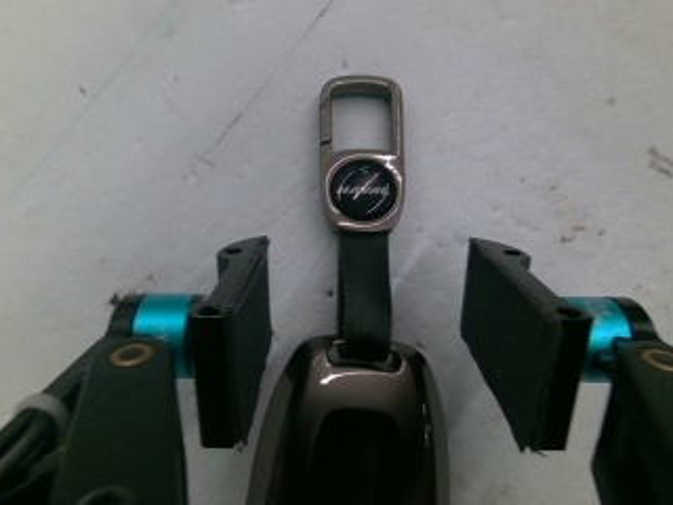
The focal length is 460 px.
* **camera-to-pixel [537, 312] distance:** 7.0 centimetres
* **farthest of pixel [486, 34] and the dark glossy fob located at [352, 419]:** Pixel [486, 34]
* **pixel [293, 291] vs pixel [560, 314] nearer camera:** Pixel [560, 314]
* **pixel [514, 192] camera range:** 12.1 centimetres
* **spatial distance the dark glossy fob located at [352, 419] to the keychain located at [360, 190]:** 5.2 centimetres
